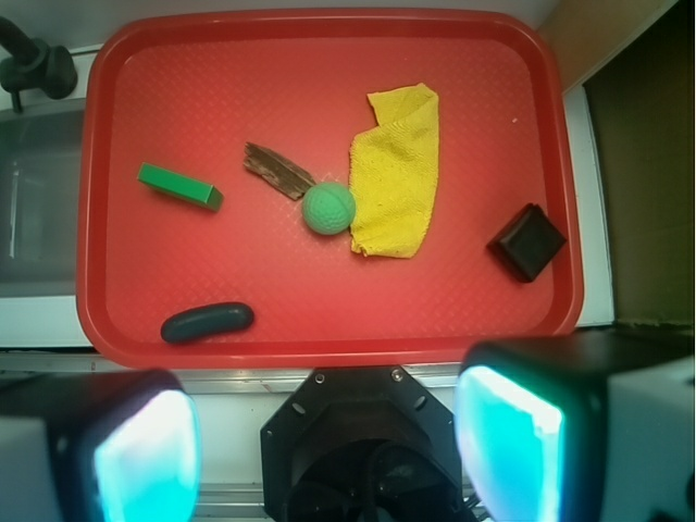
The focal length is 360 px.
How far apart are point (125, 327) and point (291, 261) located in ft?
0.50

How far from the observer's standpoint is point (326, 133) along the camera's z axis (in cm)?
31.2

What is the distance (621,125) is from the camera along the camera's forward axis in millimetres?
286

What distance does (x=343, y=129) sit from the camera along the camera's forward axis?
1.024ft

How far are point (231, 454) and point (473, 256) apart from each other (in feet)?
0.86

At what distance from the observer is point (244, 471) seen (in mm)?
292

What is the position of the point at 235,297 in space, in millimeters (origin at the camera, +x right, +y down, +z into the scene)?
(-80, 26, 300)

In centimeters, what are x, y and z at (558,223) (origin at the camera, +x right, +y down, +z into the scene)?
(19.6, -3.7, 30.0)

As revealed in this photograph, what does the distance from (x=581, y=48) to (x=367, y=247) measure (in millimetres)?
253

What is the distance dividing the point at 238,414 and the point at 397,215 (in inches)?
8.37

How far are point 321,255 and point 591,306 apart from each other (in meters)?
0.24

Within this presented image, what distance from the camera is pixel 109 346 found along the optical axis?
282 millimetres

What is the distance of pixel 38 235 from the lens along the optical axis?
31.3 centimetres

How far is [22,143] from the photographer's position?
31.8 centimetres

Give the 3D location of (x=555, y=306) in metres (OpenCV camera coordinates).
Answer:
(0.192, 0.034, 0.298)

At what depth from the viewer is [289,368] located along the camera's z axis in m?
0.28

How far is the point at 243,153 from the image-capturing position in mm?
311

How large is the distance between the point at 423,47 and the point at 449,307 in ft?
0.78
